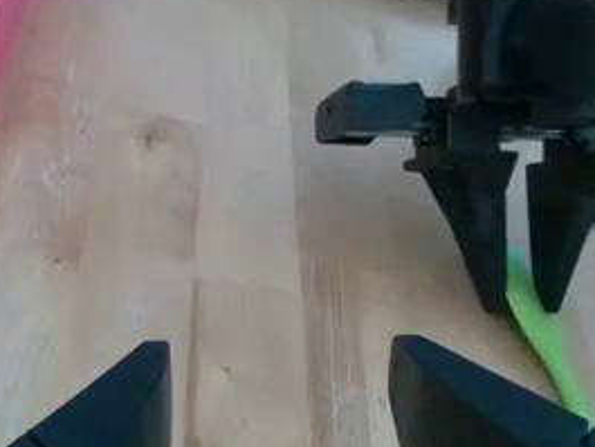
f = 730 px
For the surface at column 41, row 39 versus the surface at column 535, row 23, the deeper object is the surface at column 41, row 39.
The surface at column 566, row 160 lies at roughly 32.3 centimetres from the camera.
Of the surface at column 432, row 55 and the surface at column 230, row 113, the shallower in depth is the surface at column 230, row 113.
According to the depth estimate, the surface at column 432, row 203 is 38.2 centimetres from the camera.
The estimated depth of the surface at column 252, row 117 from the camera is 38.1 centimetres.
